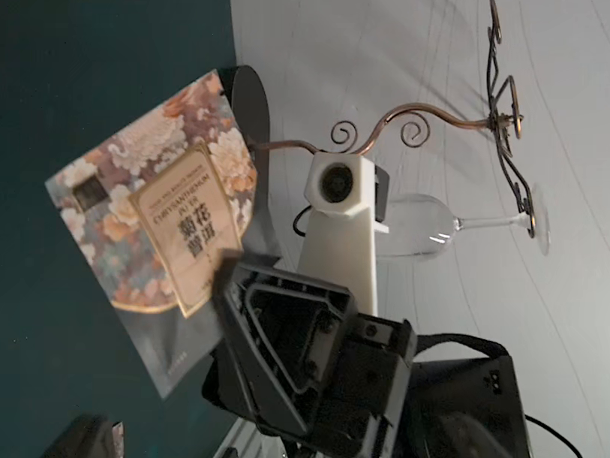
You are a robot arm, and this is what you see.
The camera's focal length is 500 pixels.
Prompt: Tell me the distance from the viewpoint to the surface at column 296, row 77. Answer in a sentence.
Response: The estimated depth of the surface at column 296, row 77 from the camera is 72.2 centimetres.

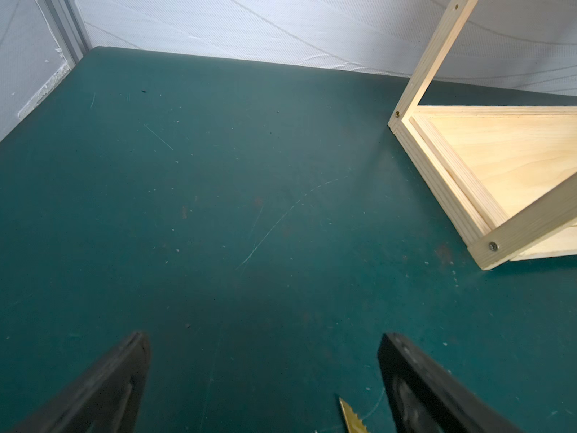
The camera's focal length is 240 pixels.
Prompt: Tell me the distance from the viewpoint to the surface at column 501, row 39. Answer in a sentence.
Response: The estimated depth of the surface at column 501, row 39 from the camera is 35.9 centimetres.

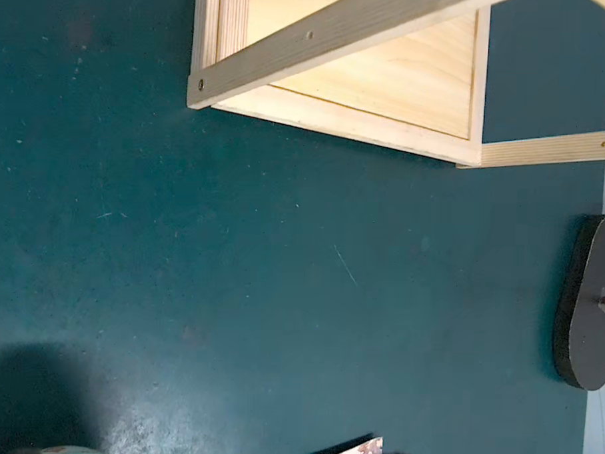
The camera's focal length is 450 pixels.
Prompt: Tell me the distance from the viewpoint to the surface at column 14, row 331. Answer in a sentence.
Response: The estimated depth of the surface at column 14, row 331 from the camera is 21.6 centimetres.

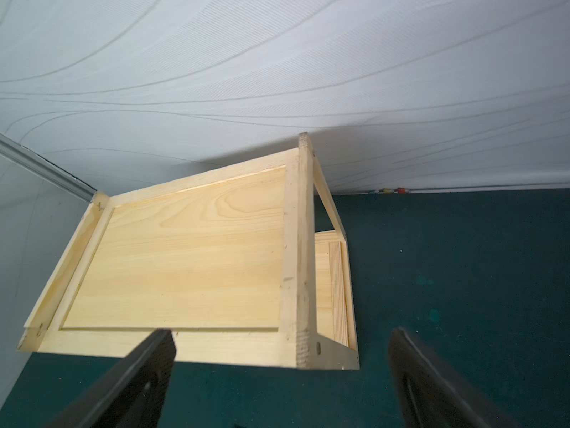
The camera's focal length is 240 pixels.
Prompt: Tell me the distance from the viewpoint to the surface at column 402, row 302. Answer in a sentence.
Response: The estimated depth of the surface at column 402, row 302 from the camera is 34.4 centimetres.

